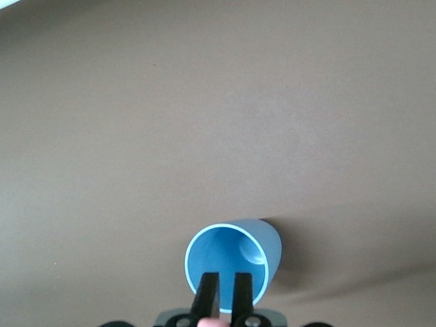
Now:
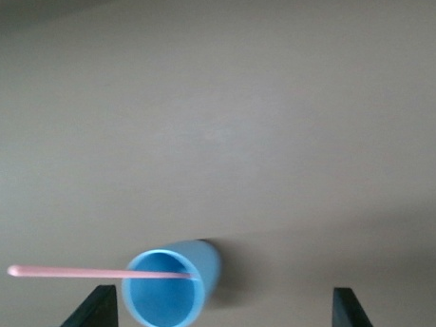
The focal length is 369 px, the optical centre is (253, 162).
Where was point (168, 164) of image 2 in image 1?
[221, 142]
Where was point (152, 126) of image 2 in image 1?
[202, 103]
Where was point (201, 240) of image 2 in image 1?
[261, 220]
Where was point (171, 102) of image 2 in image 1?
[221, 75]
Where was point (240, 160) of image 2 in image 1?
[298, 131]
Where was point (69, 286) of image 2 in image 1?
[126, 275]
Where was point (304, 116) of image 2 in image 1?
[367, 77]
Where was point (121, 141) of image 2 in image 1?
[171, 121]
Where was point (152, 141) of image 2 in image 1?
[203, 118]
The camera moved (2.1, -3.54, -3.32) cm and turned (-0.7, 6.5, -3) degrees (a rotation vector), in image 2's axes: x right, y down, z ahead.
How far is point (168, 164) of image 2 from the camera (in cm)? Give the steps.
Match in image 1: (221, 142)
Lens distortion: small
Corrected for the turn = (221, 142) rotated by (0.7, -6.5, 3) degrees = (179, 134)
Shift in y = 134 - 164 = -30 px
Pixels from centre = 134 - 162 = -28 px
Depth = (focal length × move down - pixels from centre × move ahead) / shift = (369 × (-3.54) - (-28) × (-3.32)) / (-30) = (-1306.26 - 92.96) / (-30) = -1399.22 / (-30) = 46.6 cm
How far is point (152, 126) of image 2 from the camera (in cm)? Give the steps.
Match in image 1: (202, 103)
Lens distortion: small
Corrected for the turn = (202, 103) rotated by (0.7, -6.5, 3) degrees = (162, 93)
Shift in y = 93 - 126 = -33 px
Pixels from centre = 93 - 162 = -69 px
Depth = (focal length × move down - pixels from centre × move ahead) / shift = (369 × (-3.54) - (-69) × (-3.32)) / (-33) = (-1306.26 - 229.08) / (-33) = -1535.34 / (-33) = 46.5 cm
